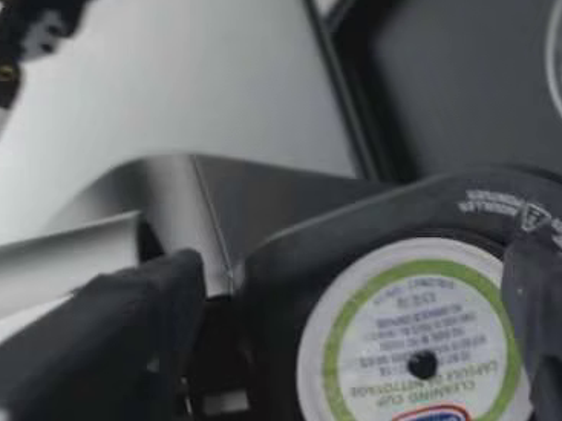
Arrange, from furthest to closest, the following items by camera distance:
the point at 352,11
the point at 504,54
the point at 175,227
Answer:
the point at 352,11
the point at 504,54
the point at 175,227

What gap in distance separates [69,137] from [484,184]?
0.452m

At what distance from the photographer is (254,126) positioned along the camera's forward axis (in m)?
0.692

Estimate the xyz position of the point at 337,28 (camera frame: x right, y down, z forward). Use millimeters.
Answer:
(41, -133, 710)

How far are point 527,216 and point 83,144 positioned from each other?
1.503 ft

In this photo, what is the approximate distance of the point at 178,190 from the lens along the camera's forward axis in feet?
1.065

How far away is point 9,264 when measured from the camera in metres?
0.213

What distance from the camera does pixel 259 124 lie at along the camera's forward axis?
0.694 meters

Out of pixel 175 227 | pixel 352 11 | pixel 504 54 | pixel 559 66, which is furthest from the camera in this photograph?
pixel 352 11

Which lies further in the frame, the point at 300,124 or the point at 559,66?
the point at 300,124

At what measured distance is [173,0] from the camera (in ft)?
2.353

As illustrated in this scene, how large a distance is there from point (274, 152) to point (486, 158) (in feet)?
0.565

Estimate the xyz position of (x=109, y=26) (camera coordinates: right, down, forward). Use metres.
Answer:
(-0.118, -0.127, 0.684)

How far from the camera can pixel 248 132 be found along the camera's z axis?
688mm

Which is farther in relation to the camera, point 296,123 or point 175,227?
point 296,123

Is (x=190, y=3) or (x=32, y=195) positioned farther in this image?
(x=190, y=3)

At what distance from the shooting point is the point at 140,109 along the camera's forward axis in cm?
66.2

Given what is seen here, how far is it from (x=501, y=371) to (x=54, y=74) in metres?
0.517

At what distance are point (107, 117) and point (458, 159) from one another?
0.231 metres

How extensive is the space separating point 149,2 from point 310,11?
121mm

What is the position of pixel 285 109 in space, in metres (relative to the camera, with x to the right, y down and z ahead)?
(0.003, -0.073, 0.709)

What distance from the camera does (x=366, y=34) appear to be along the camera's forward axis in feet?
2.260

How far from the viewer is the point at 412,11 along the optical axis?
638 mm
